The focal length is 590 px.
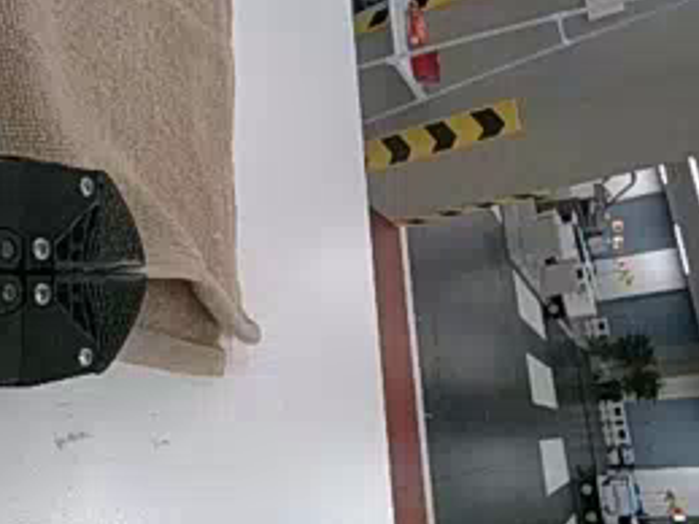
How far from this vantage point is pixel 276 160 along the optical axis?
0.426m

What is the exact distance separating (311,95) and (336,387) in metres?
0.246

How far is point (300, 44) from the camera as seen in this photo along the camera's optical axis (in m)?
0.502

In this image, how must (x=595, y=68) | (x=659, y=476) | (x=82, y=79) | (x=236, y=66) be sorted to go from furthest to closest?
(x=659, y=476) > (x=595, y=68) > (x=236, y=66) > (x=82, y=79)

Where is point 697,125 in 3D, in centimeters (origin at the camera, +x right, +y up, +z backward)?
(138.0, 54.1, -233.7)

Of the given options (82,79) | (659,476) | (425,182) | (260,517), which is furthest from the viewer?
(659,476)

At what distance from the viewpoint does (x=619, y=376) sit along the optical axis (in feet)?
44.451

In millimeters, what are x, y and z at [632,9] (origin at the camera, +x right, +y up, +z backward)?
(1004, 896, -2090)

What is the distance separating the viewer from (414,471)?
2804 millimetres

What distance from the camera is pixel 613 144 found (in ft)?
7.988

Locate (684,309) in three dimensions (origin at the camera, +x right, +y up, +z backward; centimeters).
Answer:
(751.8, -106.9, -1321.8)

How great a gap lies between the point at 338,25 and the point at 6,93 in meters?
0.416

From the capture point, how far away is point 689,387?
42.507 feet

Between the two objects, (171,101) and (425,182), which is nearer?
(171,101)

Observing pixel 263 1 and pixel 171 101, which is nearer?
pixel 171 101

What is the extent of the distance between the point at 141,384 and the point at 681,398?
15.088m

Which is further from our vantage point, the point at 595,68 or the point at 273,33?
the point at 595,68

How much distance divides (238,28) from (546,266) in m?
8.460

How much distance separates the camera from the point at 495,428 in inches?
177.01

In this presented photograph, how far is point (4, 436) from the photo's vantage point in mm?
206

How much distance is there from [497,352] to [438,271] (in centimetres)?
160.8

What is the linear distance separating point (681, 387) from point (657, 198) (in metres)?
4.307

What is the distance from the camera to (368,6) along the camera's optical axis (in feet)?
8.720
